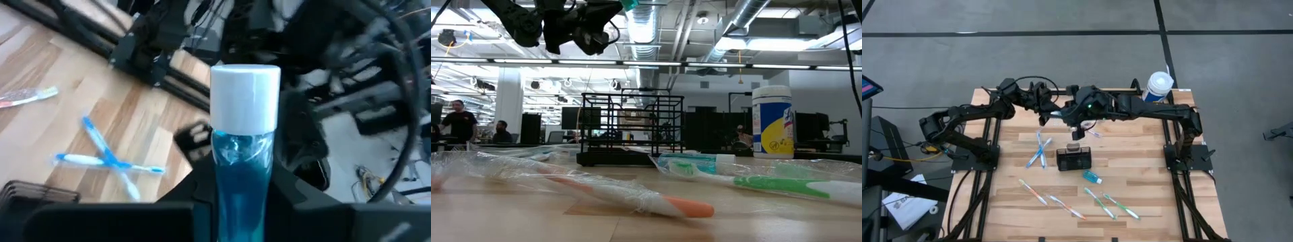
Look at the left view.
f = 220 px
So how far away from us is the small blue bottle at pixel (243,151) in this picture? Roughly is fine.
3 inches.

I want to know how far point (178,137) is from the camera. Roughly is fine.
Close to 8 inches.

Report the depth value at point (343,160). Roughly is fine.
112 inches, roughly.

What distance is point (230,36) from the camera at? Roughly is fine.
Point (230,36) sits about 11 inches away.

